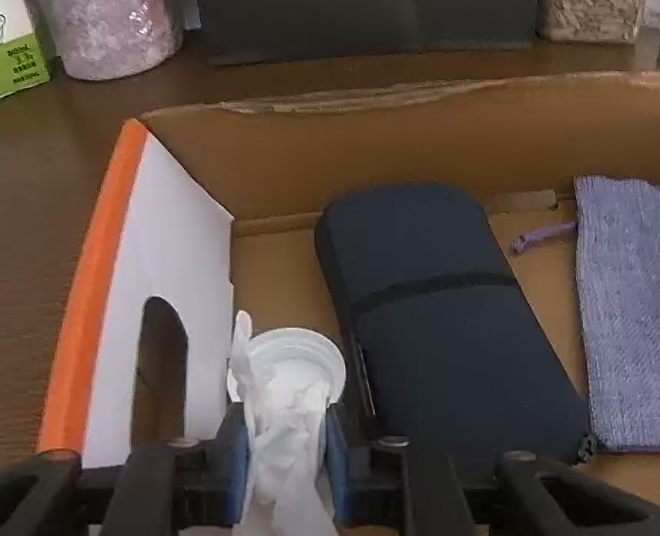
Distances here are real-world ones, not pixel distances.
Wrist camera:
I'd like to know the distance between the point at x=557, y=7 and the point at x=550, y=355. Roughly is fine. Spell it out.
thirty-four centimetres
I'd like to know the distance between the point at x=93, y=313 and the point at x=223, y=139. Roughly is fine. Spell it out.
eleven centimetres
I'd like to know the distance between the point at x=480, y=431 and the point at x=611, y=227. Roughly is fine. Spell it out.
fourteen centimetres
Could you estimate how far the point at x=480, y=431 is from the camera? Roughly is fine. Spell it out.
sixteen centimetres
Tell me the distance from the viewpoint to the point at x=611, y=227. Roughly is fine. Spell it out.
twenty-five centimetres
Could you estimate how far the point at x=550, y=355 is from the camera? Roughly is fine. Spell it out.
eighteen centimetres
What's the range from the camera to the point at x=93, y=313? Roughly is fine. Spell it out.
fifteen centimetres
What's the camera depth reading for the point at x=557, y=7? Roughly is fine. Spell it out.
forty centimetres
